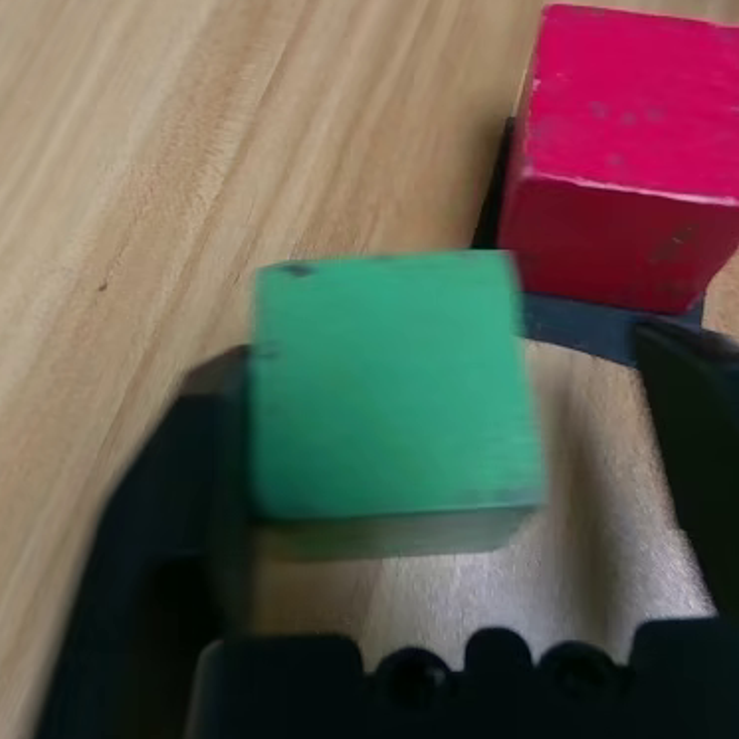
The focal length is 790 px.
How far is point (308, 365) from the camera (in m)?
0.120
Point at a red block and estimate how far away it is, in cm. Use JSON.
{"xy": [634, 189], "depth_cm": 13.2}
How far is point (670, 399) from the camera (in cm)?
10.8
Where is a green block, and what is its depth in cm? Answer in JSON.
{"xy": [393, 432], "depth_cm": 11.6}
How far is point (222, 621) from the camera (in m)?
0.081
